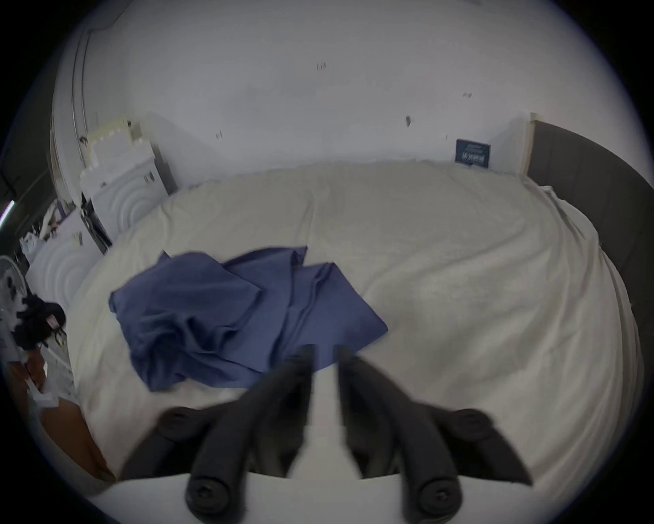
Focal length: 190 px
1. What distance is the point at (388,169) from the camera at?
Approximately 580 millimetres.
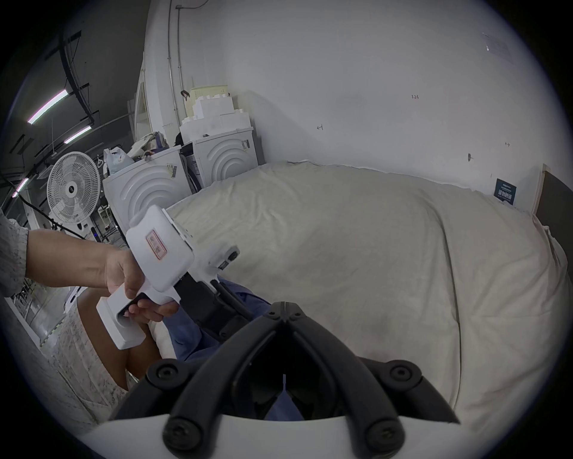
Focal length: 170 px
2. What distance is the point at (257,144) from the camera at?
Approximately 1459 millimetres.
